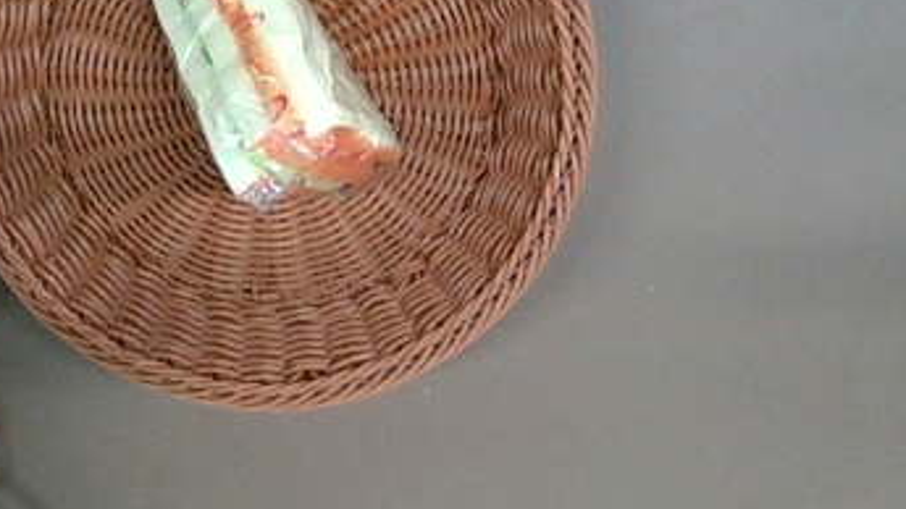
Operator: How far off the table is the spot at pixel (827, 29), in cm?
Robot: 0.0
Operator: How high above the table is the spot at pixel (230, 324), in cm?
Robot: 2.6
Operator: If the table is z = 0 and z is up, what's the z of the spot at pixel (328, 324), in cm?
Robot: 2.8
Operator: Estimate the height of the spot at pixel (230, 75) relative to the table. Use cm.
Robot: 10.4
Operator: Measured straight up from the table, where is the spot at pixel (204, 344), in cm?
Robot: 3.8
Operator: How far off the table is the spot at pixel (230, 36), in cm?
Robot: 9.3
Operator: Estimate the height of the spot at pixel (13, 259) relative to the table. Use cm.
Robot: 5.6
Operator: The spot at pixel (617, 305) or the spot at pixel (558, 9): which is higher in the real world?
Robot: spot at pixel (558, 9)
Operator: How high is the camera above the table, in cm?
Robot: 50.6
